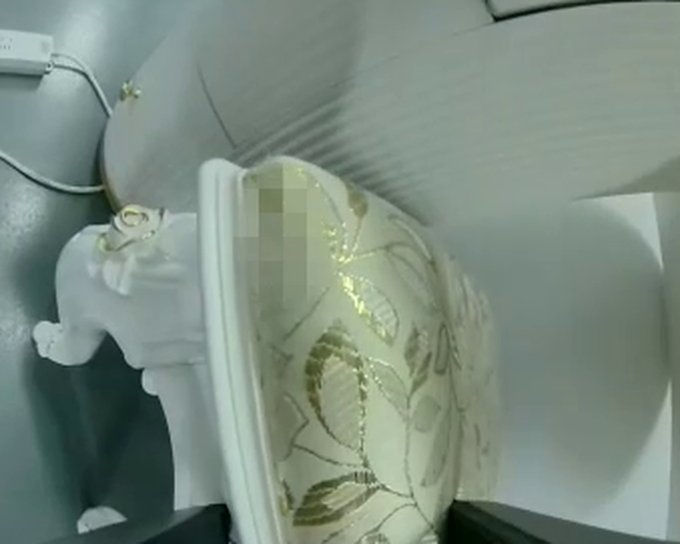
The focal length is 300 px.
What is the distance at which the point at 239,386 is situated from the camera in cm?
6.2

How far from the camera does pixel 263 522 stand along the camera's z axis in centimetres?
5.3

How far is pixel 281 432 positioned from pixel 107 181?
442 millimetres

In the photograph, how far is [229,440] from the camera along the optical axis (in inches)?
2.26

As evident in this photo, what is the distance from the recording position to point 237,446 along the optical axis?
57 mm

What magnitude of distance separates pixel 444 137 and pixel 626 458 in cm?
56.8

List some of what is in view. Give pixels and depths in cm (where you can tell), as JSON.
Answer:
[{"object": "cushion", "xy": [354, 508], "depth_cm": 5.9}, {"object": "white carved stool leg", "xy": [121, 318]}]

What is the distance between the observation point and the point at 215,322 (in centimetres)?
6.5

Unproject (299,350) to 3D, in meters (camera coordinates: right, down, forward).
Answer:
(-0.009, 0.018, 0.067)

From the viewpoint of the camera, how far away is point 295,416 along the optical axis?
63 millimetres

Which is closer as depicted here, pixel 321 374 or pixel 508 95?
pixel 321 374

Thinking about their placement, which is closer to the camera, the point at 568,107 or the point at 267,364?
the point at 267,364

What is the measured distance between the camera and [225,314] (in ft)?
0.218

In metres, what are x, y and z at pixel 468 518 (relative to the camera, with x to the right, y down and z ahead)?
(0.036, 0.066, 0.061)

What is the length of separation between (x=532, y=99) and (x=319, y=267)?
0.668ft

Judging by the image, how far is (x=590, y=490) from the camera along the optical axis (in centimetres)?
33.8

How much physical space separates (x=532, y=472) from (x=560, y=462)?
5.3cm

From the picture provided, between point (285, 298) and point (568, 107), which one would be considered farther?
point (568, 107)
